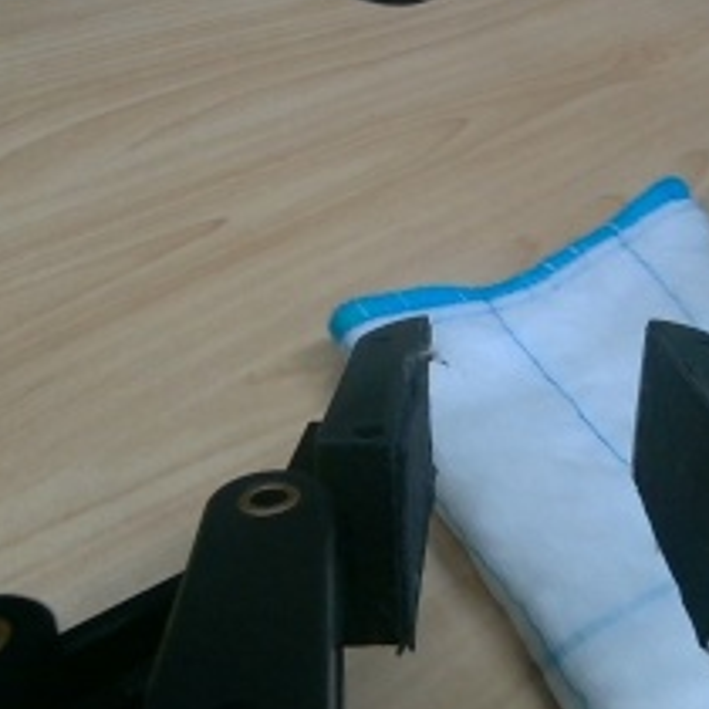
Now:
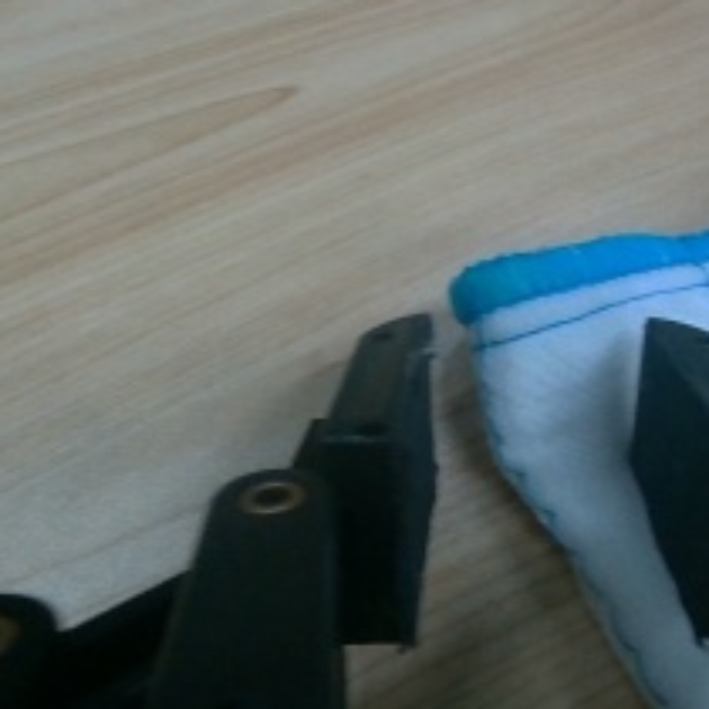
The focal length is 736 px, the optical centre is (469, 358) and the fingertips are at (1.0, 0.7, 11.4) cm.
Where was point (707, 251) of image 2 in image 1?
[492, 292]
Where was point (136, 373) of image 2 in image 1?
[139, 394]
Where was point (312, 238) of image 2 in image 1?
[243, 309]
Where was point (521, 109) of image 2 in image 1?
[374, 220]
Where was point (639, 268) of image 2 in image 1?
[445, 302]
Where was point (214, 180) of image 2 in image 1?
[177, 279]
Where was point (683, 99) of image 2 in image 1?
[480, 206]
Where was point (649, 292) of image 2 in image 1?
[455, 315]
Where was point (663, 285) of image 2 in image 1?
[463, 311]
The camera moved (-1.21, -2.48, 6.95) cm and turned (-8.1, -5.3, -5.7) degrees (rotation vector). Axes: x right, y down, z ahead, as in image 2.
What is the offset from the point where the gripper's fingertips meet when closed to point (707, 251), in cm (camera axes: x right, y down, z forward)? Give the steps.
Match in image 1: (492, 292)
Lens distortion: small
Without the rotation = (492, 292) rotated by (8.1, 5.3, 5.7) degrees = (574, 190)
Disparity in x = 574 - 707 = -133 px
Pixels from centre = 574 - 469 = 105 px
Depth = (focal length × move right - pixels from centre × move ahead) / disparity = (736 × (-1.21) - 105 × 6.95) / (-133) = (-890.56 - 729.75) / (-133) = -1620.31 / (-133) = 12.2 cm
Right of the camera = (x - centre x) × depth / focal length = (707 - 469) × 12.2 / 736 = 3.9 cm
Down from the camera = (y - centre y) × depth / focal length = (251 - 358) × 12.2 / 736 = -1.8 cm
From the fingertips = (right, down, depth) - fingertips = (3.9, -1.8, 12.2) - (1.0, 0.7, 11.4) = (2.9, -2.5, 0.8) cm
Between the fingers? no
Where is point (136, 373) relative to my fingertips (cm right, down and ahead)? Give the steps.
Match in image 1: (139, 394)
Lens distortion: small
Without the rotation = (139, 394) rotated by (8.1, 5.3, 5.7) degrees = (219, 262)
Disparity in y = 262 - 373 = -111 px
Pixels from centre = 262 - 358 = -96 px
Depth = (focal length × move down - pixels from centre × move ahead) / disparity = (736 × (-2.48) - (-96) × 6.95) / (-111) = (-1825.28 - (-667.2)) / (-111) = -1158.08 / (-111) = 10.4 cm
Right of the camera = (x - centre x) × depth / focal length = (136 - 469) × 10.4 / 736 = -4.7 cm
Down from the camera = (y - centre y) × depth / focal length = (373 - 358) × 10.4 / 736 = 0.2 cm
From the fingertips = (right, down, depth) - fingertips = (-4.7, 0.2, 10.4) - (1.0, 0.7, 11.4) = (-5.7, -0.5, -1.0) cm
Between the fingers? no
